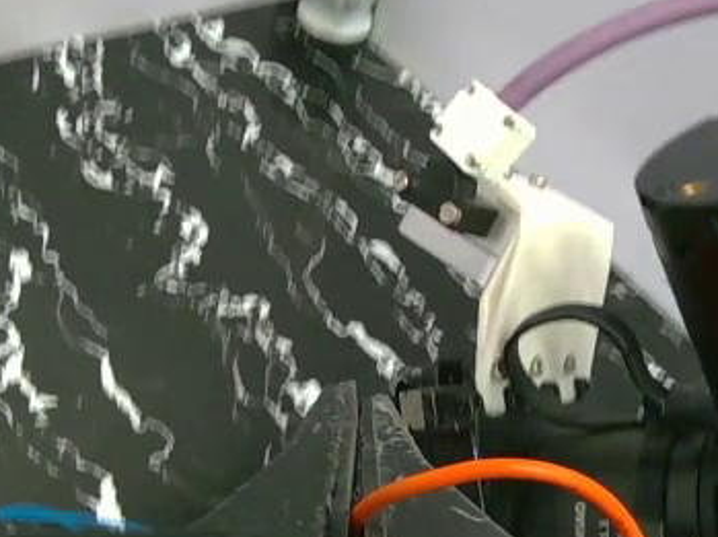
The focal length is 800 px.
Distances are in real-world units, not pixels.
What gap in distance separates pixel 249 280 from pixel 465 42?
1.031ft

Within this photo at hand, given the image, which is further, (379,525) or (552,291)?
(552,291)

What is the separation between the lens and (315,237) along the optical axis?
0.539 metres

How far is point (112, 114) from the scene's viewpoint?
574 millimetres

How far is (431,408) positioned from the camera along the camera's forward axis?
0.189 meters

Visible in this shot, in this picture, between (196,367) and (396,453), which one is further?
(196,367)

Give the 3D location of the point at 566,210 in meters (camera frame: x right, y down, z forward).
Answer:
(0.055, -0.015, 0.210)

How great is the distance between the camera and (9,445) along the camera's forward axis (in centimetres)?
39.7

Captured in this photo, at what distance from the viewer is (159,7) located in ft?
2.123

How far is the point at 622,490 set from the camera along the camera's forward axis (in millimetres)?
174

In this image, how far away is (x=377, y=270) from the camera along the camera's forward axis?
0.530 m

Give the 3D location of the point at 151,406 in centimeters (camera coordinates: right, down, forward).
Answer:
(-11.1, 7.4, 42.9)

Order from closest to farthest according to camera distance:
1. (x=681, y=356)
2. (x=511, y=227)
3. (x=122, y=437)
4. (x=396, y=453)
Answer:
(x=396, y=453) < (x=511, y=227) < (x=122, y=437) < (x=681, y=356)

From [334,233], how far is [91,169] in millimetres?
165

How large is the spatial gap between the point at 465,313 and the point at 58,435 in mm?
257

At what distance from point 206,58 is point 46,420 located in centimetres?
33.6

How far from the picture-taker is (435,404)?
7.56 inches
